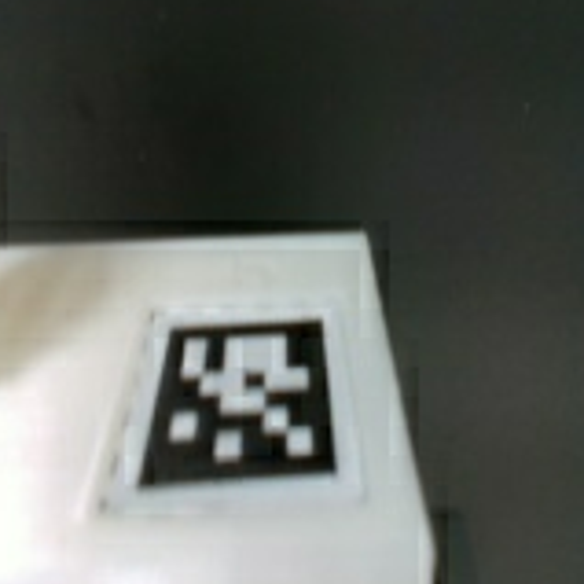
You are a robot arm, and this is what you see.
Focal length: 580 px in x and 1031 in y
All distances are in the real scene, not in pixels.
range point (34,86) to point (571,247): 135 mm
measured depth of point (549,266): 146 mm
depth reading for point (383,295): 151 mm
